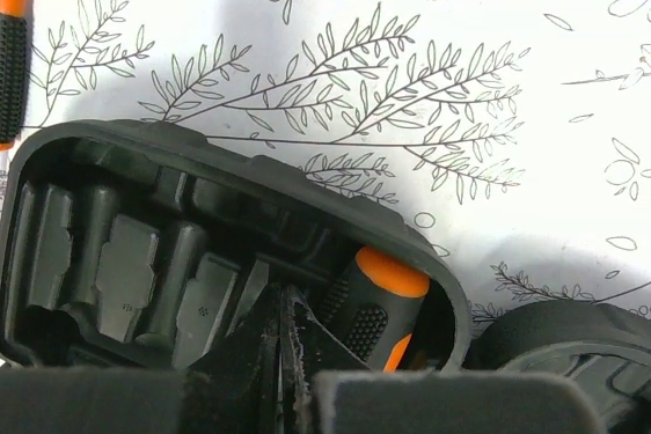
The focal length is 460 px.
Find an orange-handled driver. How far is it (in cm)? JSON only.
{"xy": [368, 308], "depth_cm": 12.6}
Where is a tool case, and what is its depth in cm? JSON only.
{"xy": [145, 233], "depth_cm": 13.8}
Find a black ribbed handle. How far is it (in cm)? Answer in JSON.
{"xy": [4, 42], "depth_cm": 13.5}
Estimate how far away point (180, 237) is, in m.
0.138
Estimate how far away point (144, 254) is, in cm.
14.1
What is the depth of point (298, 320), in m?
0.108
